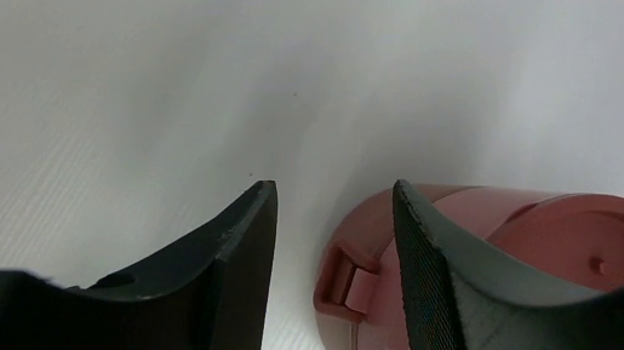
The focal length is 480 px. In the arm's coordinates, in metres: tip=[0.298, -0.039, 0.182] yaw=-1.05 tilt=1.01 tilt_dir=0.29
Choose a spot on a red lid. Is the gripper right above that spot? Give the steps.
Red lid: pixel (604, 242)
Spot straight below the gripper: (247, 186)
Offset right in the image ~ 0.118 m
Offset up in the image ~ -0.023 m
Image right, in the arm's axes = (cos(yaw), sin(yaw)) = (cos(-1.05), sin(-1.05)) = (0.498, -0.867)
Image up, in the arm's axes = (-sin(yaw), cos(yaw)) = (0.867, 0.498)
Move = offset right * image right + offset up * image up = 0.118 * (0.498, -0.867) + (-0.023) * (0.867, 0.498) = (0.039, -0.114) m
New position = tip + move = (0.298, -0.039) + (0.039, -0.114) = (0.337, -0.153) m
Distance to move = sqrt(0.039**2 + (-0.114)**2) = 0.120 m
Lined up (within 0.02 m)? 0.120 >= 0.02, so no
